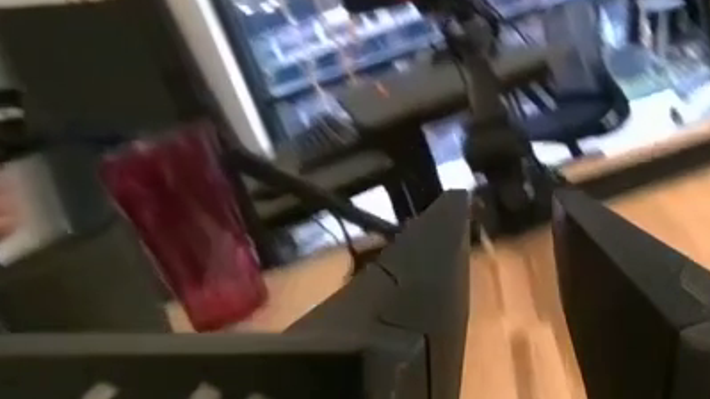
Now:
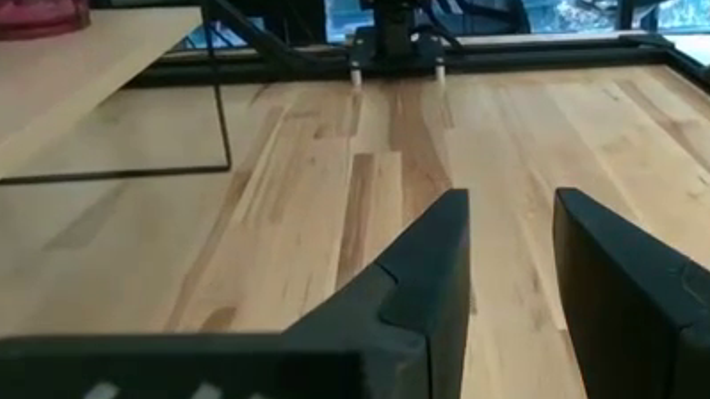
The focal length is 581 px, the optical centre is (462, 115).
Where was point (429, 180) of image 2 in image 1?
hidden
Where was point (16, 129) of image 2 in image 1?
out of view
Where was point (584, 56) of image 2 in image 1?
[695, 159]
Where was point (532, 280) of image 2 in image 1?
out of view
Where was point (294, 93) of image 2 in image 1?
hidden
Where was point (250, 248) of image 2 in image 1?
out of view
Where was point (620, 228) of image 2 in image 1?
on the gripper
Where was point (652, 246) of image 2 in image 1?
on the gripper
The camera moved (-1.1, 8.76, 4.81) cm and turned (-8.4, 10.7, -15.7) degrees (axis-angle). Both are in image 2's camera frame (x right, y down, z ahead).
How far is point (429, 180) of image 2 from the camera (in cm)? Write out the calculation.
Same point in image 1: hidden, so can't triangulate
Estimated depth ~ 50.1 cm
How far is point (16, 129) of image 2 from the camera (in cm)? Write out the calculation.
Same point in image 1: out of view, so can't triangulate
Estimated depth ~ 23.8 cm
